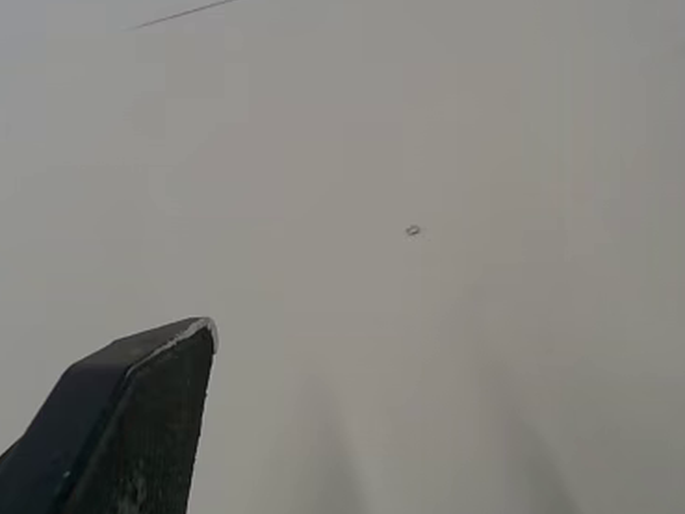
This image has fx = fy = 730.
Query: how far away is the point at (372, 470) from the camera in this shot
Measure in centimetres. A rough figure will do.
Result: 14 centimeters
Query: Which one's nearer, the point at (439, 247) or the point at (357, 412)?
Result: The point at (357, 412)
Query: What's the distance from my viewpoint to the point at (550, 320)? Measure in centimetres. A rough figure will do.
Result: 16 centimeters
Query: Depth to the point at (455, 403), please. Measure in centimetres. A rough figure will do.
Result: 15 centimeters
